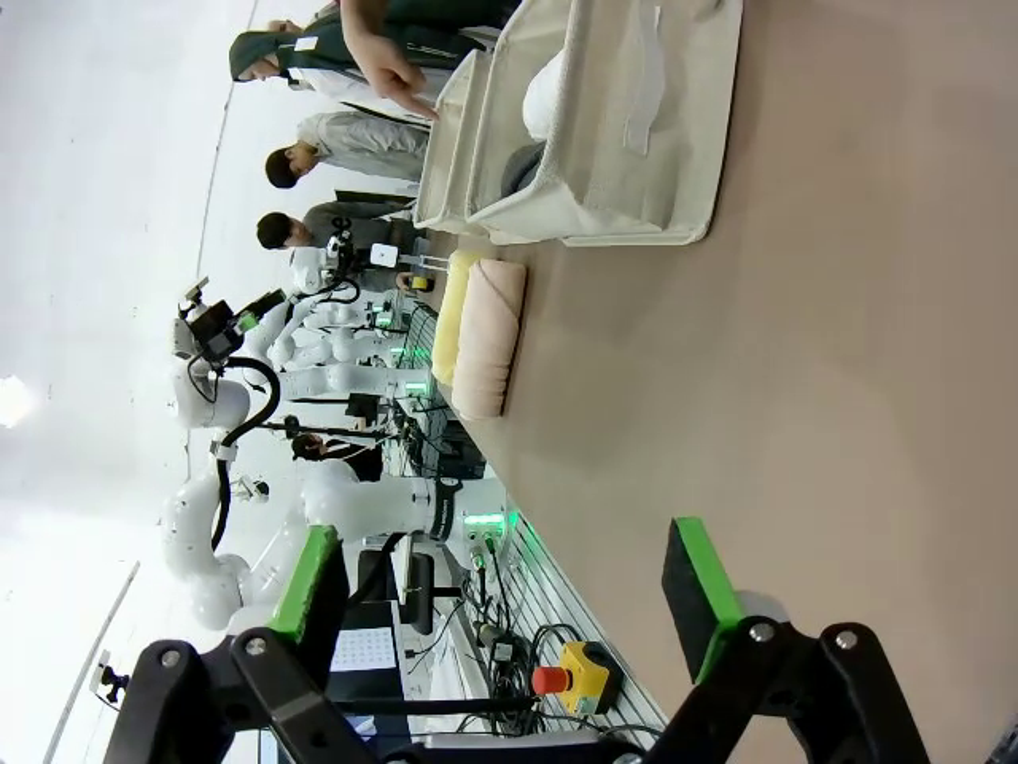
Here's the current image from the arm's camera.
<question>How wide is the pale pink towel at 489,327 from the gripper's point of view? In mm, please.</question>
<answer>71mm.</answer>
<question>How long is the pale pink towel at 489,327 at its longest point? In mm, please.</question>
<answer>211mm.</answer>
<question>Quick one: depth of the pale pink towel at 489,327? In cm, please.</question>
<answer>73.3cm.</answer>
